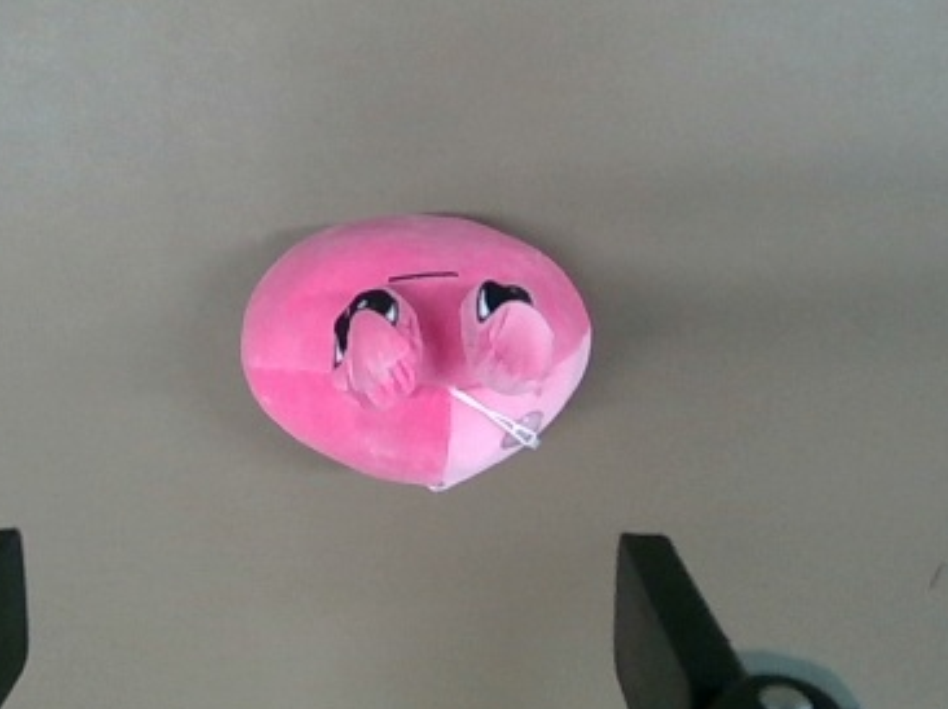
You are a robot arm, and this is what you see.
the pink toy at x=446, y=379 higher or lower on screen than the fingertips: higher
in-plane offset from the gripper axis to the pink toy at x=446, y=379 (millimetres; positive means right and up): [+42, -51]
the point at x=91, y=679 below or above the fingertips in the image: below
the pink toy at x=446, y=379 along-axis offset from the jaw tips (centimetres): 34.2
